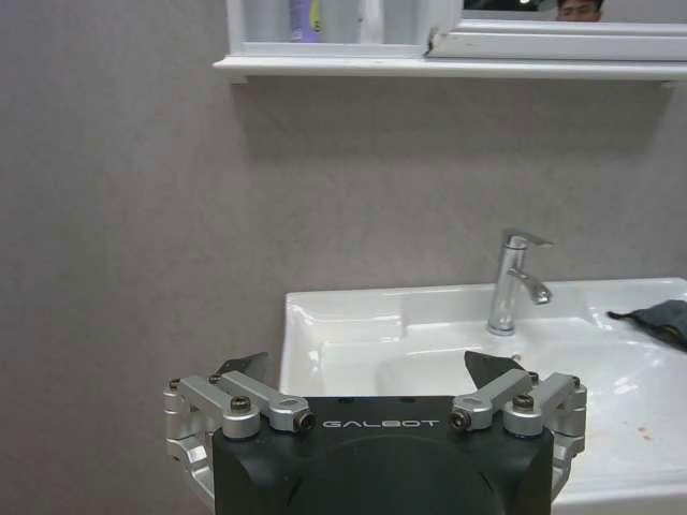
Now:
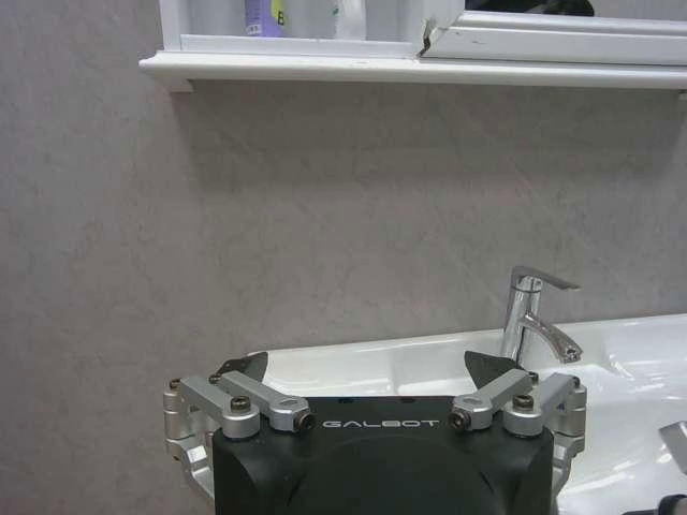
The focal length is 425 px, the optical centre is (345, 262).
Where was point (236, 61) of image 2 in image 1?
[283, 63]
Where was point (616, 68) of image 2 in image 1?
[591, 64]
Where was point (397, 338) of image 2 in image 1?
[407, 287]
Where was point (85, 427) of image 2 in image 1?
[159, 347]
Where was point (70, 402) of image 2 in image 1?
[148, 326]
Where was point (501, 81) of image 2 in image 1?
[492, 75]
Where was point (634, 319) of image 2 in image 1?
[616, 280]
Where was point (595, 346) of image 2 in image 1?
[577, 301]
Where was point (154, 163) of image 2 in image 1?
[216, 140]
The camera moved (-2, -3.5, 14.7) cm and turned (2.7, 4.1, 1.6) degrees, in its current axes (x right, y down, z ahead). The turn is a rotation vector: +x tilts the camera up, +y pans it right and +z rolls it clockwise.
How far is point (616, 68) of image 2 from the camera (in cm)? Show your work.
Same point in image 1: (591, 64)
Lens distortion: small
Without the rotation = (591, 64) rotated by (-2.7, -4.1, -1.6) degrees = (543, 89)
Disparity in x = 543 - 616 = -73 px
Pixels from centre = 543 - 345 = 198 px
Depth = (focal length * move right - pixels from centre * move ahead) / disparity = (425 * (-2) - 198 * 14.7) / (-73) = (-850 - 2910.6) / (-73) = -3760.6 / (-73) = 51.5 cm
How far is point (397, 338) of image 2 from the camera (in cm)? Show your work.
Same point in image 1: (407, 287)
Lens distortion: small
Without the rotation = (407, 287) rotated by (-2.7, -4.1, -1.6) degrees = (377, 306)
Disparity in y = 306 - 338 = -32 px
Pixels from centre = 306 - 262 = 44 px
Depth = (focal length * move down - pixels from centre * move ahead) / disparity = (425 * (-3.5) - 44 * 14.7) / (-32) = (-1487.5 - 646.8) / (-32) = -2134.3 / (-32) = 66.7 cm
